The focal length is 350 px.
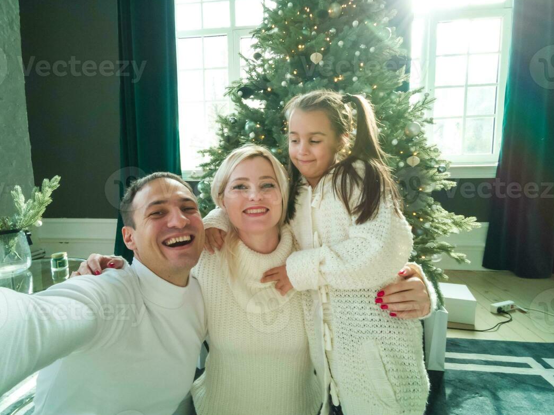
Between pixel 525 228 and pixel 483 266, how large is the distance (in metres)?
0.48

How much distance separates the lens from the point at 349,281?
3.47 feet

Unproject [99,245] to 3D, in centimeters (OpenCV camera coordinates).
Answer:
(-189, 41, 365)

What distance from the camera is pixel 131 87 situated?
3.27 m

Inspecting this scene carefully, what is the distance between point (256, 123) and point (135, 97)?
185cm

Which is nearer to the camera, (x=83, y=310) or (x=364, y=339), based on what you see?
(x=83, y=310)

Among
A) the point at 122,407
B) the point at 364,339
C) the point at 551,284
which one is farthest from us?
the point at 551,284

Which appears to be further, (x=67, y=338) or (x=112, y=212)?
(x=112, y=212)

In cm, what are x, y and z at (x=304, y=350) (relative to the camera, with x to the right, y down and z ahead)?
(9, 46, 114)

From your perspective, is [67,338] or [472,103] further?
[472,103]

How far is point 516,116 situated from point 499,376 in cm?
224

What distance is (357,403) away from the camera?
1032 mm

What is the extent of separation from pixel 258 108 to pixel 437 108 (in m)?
2.28

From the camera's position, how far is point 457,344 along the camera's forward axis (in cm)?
218

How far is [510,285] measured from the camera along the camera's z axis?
9.98 ft

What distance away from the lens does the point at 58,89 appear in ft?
11.6

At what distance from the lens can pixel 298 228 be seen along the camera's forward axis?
130 cm

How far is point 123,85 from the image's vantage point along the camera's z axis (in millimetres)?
3254

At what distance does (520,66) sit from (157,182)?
332cm

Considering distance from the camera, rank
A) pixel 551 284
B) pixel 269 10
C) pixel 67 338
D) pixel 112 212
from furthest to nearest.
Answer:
pixel 112 212, pixel 551 284, pixel 269 10, pixel 67 338

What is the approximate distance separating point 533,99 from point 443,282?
172 cm

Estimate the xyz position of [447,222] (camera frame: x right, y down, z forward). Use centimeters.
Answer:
(93, 8, 196)

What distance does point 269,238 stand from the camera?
1200 millimetres
